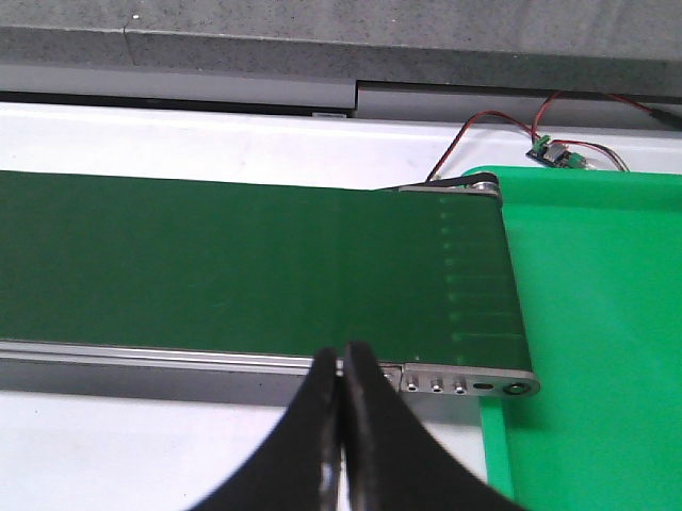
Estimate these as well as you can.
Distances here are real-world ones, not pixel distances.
- direct distance pixel (76,152)–pixel (329,124): 0.260 m
- distance camera to pixel (329,124): 0.569 m
- proximity winner pixel (568,432) vs pixel (76,152): pixel (568,432)
